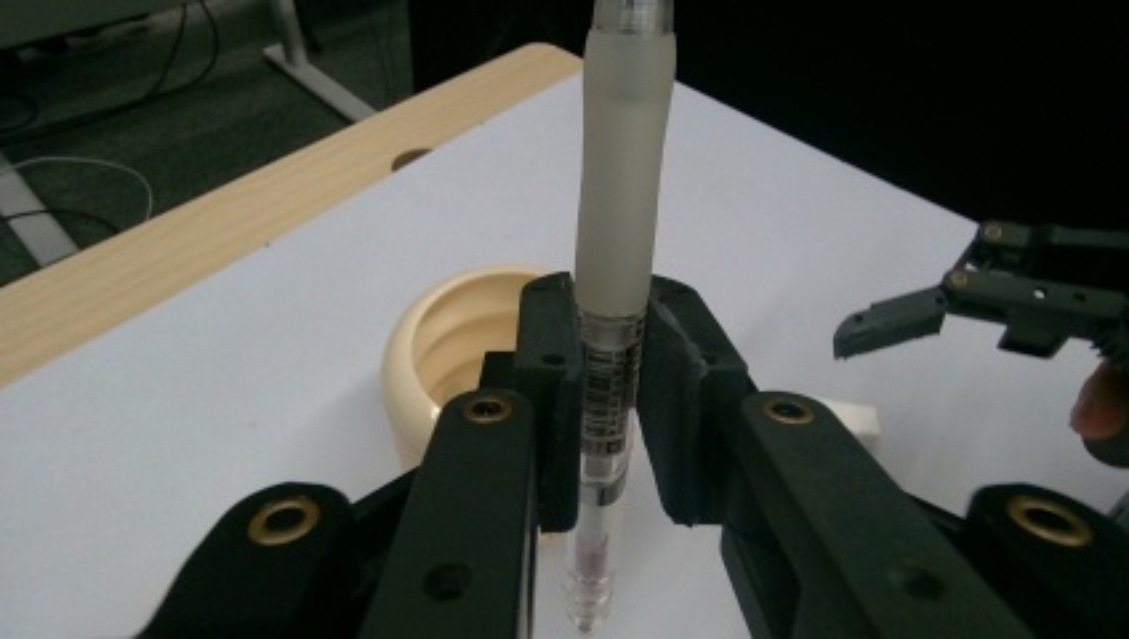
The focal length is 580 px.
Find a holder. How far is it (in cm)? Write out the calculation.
Location: (446, 347)
Endpoints: (390, 411), (513, 268)
Apparent size = √((513 - 390)² + (411 - 268)²) = 189 px
Actual size ≈ 7.9 cm
Distance from the camera = focal length × actual size / apparent size = 580 × 7.9 / 189 = 24.2 cm
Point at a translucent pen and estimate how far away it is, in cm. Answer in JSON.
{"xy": [613, 267], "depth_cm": 9.2}
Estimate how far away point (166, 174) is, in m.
1.306
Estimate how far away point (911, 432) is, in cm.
33.2
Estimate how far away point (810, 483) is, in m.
0.061
